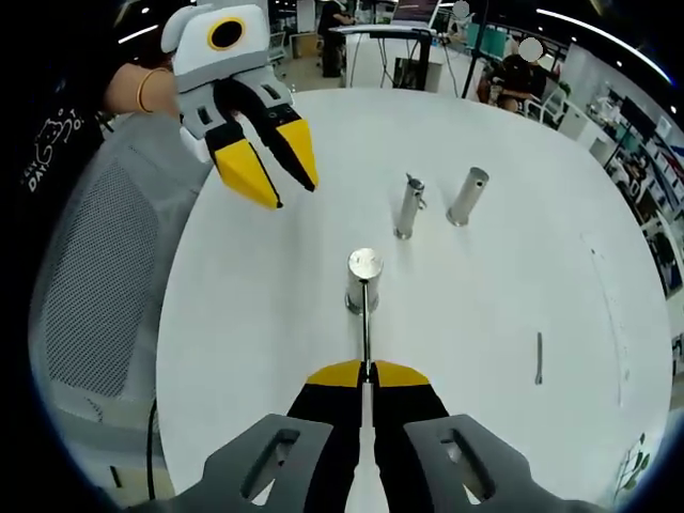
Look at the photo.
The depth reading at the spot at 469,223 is 22.4 cm.
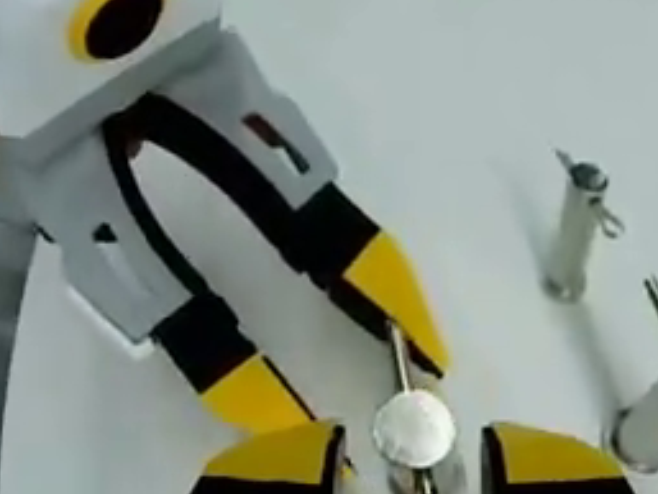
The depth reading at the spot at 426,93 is 29.0 cm.
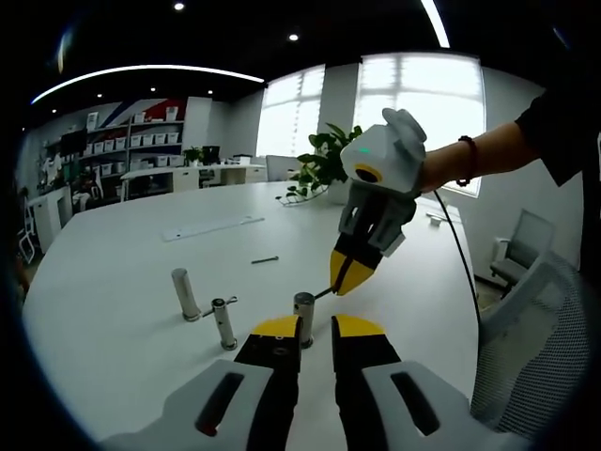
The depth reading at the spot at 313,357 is 17.7 cm.
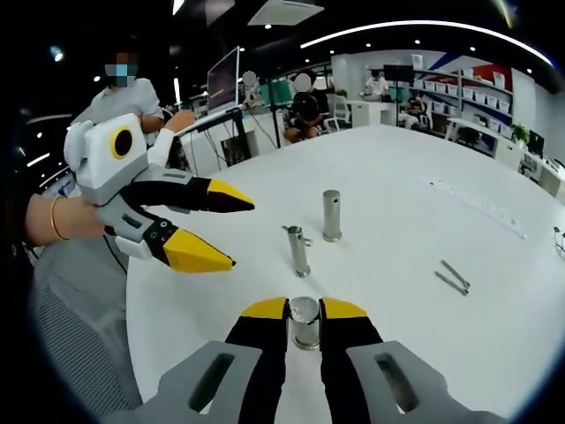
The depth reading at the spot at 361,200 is 30.6 cm.
